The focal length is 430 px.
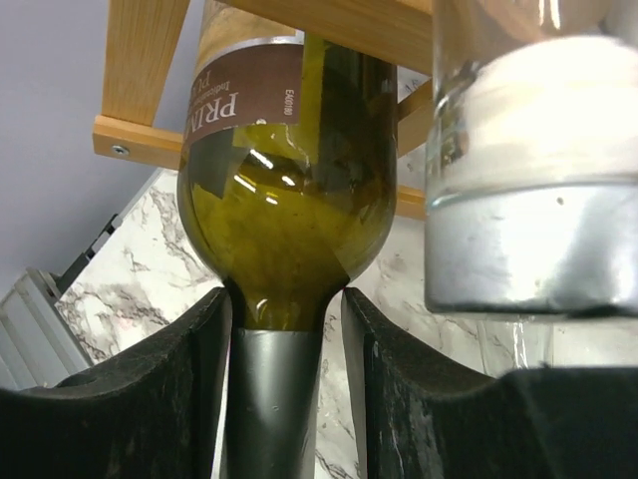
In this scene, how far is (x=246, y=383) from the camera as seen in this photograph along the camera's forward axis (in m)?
0.120

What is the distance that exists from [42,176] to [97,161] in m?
0.046

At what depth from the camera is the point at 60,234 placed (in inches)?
15.47

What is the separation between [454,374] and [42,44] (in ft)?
1.135

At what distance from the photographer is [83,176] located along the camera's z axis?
1.227 ft

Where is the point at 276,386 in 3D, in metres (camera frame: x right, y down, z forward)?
(-0.012, 0.041, 0.119)

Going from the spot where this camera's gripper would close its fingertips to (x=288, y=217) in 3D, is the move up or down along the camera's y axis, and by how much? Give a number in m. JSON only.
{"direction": "up", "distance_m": 0.026}

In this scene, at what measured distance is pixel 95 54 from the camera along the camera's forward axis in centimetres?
32.2

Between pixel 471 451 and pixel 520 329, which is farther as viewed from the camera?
pixel 520 329

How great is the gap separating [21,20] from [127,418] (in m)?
0.323

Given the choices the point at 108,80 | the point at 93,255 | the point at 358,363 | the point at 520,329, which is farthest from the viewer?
the point at 93,255

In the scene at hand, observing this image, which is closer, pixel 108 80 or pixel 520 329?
pixel 108 80

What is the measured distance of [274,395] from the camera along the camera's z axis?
11.9cm

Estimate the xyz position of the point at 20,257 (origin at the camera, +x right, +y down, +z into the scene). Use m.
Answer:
(-0.271, 0.017, 0.380)

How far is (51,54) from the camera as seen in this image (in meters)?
0.301

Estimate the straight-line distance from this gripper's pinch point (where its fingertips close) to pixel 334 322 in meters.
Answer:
0.146

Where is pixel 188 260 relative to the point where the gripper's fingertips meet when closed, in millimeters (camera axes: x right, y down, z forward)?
(-92, -3, 190)

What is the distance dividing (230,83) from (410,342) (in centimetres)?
8.3

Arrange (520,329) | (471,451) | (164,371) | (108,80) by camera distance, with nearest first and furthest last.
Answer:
1. (471,451)
2. (164,371)
3. (108,80)
4. (520,329)

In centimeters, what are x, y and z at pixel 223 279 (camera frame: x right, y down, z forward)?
(-2.8, 1.2, 12.7)

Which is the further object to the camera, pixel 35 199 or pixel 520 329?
pixel 35 199

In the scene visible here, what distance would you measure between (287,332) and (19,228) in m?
0.347

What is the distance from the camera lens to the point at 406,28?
0.104 metres

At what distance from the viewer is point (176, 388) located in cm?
8.4

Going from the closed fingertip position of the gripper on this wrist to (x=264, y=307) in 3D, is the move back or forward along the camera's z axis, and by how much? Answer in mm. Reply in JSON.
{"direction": "back", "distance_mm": 27}

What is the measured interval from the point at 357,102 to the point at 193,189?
52 millimetres

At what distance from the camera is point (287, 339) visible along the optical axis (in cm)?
12.2
